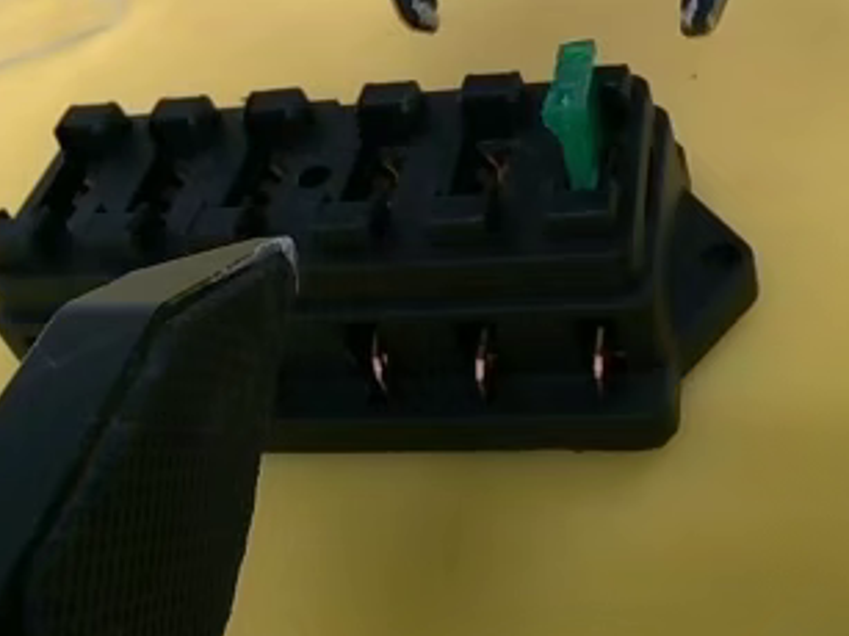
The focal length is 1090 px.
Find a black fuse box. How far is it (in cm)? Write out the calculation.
Location: (488, 302)
Opposite edges: (366, 90), (371, 450)
Apparent span = √((371 - 366)² + (450 - 90)²) = 360 px
Physical span ≈ 4.8 cm
Distance from the camera = focal length · physical span / apparent span = 1090 · 4.8 / 360 = 14.5 cm
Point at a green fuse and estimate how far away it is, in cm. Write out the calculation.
Location: (568, 114)
Opposite edges: (571, 42), (571, 186)
Apparent span = 186 - 42 = 144 px
Physical span ≈ 1.8 cm
Distance from the camera = focal length · physical span / apparent span = 1090 · 1.8 / 144 = 13.6 cm
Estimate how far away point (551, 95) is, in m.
0.13
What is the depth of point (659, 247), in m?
0.14
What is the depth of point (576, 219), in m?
0.13
